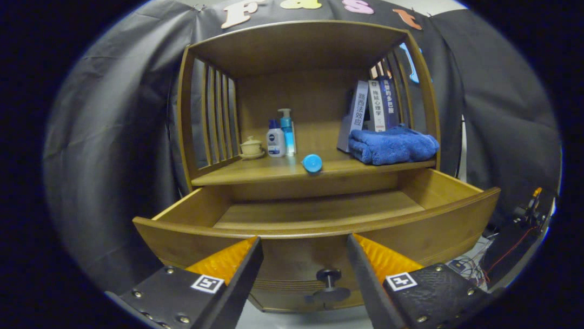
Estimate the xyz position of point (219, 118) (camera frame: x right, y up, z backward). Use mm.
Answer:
(-233, 167, -515)

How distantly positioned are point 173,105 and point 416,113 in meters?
1.154

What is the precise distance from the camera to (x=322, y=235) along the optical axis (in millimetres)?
140

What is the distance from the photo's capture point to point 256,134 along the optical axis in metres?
0.661

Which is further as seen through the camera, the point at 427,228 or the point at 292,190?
the point at 292,190

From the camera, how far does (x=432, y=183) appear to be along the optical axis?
272 millimetres

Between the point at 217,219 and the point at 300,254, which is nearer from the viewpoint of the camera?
the point at 300,254

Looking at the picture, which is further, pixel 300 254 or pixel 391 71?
pixel 391 71

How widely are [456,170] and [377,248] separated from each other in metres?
1.155

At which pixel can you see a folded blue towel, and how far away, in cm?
[393,145], 28.3 cm

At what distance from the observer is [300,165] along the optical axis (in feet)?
1.279

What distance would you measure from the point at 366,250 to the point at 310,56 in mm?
596

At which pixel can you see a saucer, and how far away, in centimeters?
(252, 157), 57.4 centimeters

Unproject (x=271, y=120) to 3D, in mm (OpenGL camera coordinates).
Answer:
(-68, 163, -560)

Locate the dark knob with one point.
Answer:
(330, 279)

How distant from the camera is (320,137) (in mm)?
646

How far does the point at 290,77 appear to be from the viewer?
607 millimetres

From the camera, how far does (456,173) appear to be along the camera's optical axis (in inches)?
29.49

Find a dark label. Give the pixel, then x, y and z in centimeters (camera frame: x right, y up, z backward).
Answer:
[276,142], at (-5.2, 8.2, -56.0)

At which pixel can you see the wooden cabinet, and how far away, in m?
(308, 148), 0.657 m

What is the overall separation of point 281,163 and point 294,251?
1.036 feet

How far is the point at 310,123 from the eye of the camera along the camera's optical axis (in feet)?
2.093
